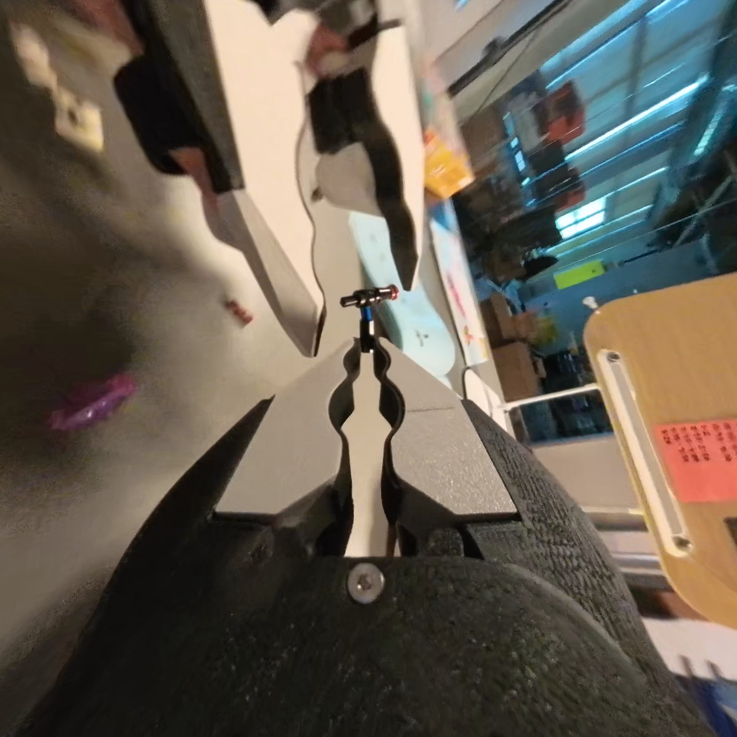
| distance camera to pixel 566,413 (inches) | 159.7 |
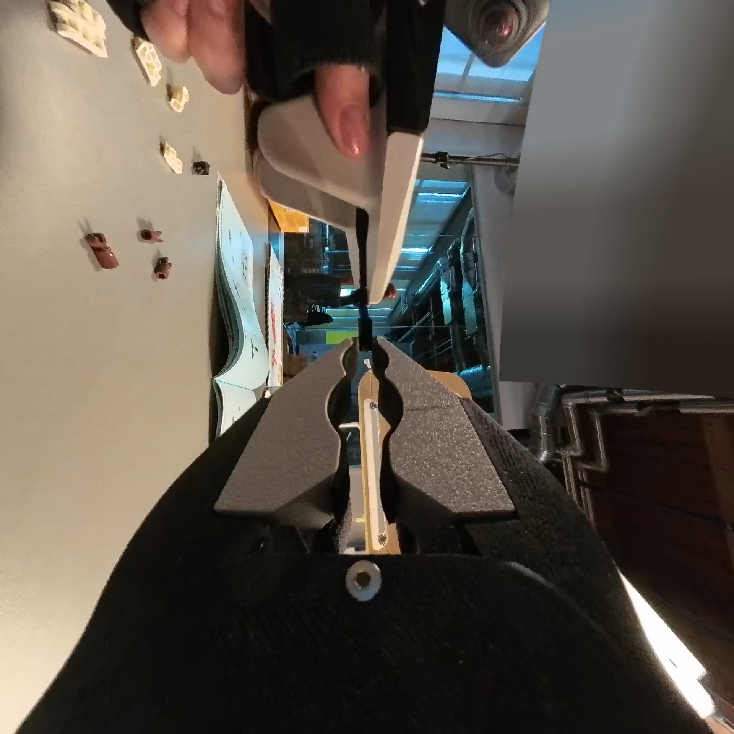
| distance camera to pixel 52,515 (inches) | 4.3 |
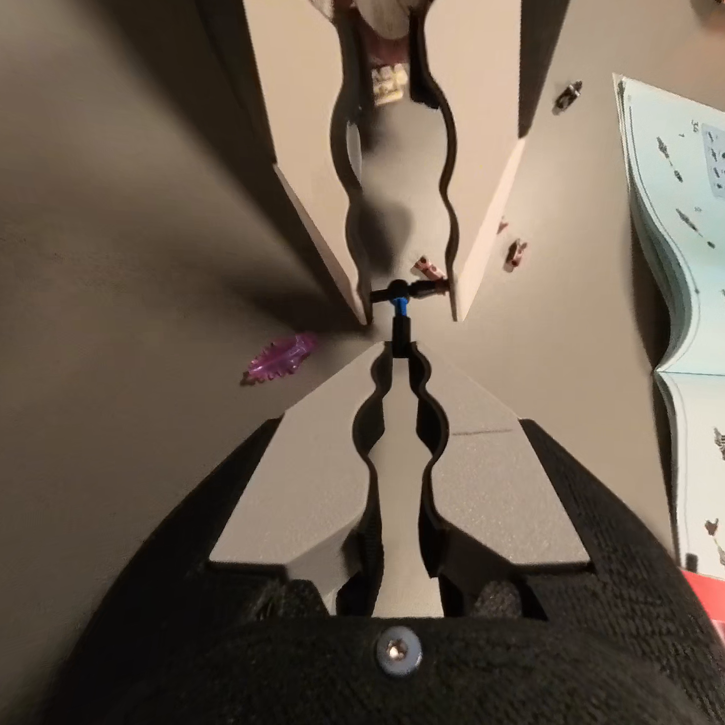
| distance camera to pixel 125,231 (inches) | 6.0 |
